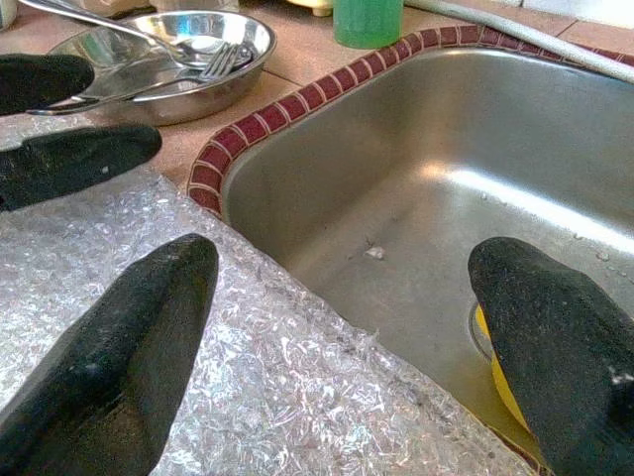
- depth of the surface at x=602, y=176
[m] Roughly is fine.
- Close to 0.35 m.
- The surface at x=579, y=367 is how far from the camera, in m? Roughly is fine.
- The depth is 0.06 m.
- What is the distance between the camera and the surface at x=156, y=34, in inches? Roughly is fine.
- The surface at x=156, y=34 sits about 13 in away.
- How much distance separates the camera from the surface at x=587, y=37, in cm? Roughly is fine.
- Maybe 34 cm.
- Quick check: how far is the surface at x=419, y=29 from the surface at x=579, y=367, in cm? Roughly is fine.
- approx 38 cm
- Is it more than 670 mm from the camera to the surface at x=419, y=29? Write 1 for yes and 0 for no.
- 0
